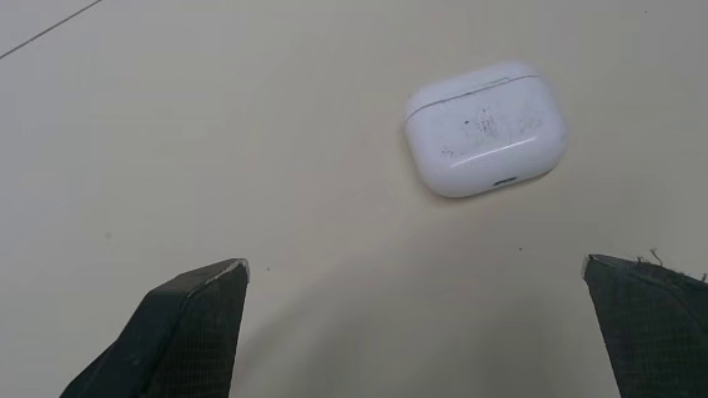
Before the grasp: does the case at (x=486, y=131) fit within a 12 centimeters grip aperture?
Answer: yes
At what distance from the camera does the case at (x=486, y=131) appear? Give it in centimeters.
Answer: about 14.9 centimeters
